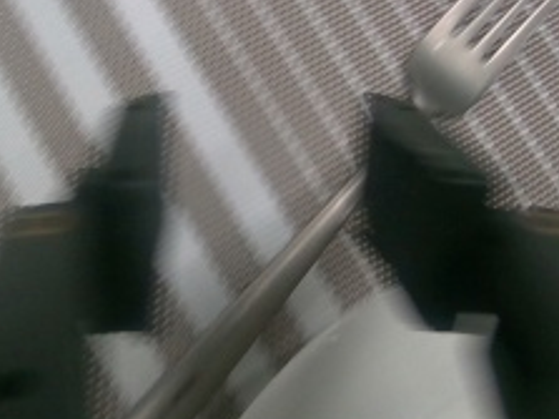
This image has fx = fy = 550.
silver fork position in the image	column 302, row 254
viewer distance to pixel column 442, row 38	15.7 cm
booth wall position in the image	Not in the image
